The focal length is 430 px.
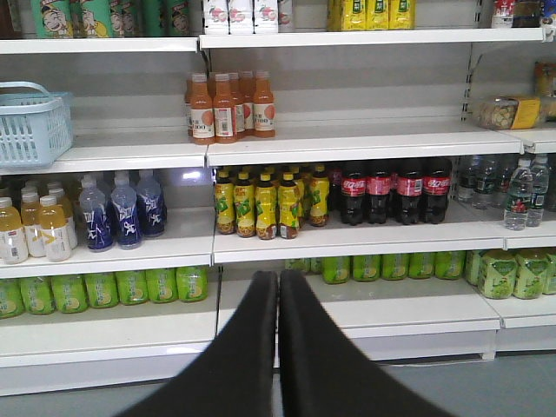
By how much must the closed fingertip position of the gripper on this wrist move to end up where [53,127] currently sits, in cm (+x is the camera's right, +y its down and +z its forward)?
(-55.5, -20.1, 96.6)

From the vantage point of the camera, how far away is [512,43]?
1415 mm

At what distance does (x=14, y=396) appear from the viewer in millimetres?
1300

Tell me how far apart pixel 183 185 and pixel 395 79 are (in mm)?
827

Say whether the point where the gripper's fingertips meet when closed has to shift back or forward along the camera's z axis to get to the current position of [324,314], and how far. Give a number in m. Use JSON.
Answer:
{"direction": "back", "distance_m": 0.030}

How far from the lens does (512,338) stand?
4.610 feet

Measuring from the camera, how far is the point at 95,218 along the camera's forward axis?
1.253 meters

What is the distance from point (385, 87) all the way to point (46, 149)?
1.055 meters

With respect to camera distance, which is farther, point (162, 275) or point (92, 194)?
point (162, 275)

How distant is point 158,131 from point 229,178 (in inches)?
12.52

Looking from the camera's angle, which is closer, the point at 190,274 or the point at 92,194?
the point at 92,194

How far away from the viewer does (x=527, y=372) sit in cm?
138.1

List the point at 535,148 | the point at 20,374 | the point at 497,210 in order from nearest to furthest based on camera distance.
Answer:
the point at 535,148 → the point at 20,374 → the point at 497,210

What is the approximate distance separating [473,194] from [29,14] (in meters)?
1.561

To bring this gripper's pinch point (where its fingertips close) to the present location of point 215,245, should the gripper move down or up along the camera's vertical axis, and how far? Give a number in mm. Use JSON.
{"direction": "down", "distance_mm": 122}

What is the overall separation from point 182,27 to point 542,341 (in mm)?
1520

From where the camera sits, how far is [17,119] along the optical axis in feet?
3.294

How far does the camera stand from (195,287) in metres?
1.450

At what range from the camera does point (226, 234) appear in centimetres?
137.4

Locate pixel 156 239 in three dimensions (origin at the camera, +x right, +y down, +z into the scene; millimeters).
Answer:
(-372, 138, 1355)

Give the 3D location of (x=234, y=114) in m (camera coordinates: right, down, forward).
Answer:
(-0.118, -0.237, 1.257)

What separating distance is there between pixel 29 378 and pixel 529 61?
189.6cm

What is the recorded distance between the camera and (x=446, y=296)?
4.817 feet

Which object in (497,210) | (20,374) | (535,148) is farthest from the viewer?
(497,210)

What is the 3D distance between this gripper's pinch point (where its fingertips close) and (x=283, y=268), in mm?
1556

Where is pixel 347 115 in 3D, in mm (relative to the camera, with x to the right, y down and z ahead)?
(249, -277, 1501)

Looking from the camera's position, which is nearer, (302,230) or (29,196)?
(29,196)
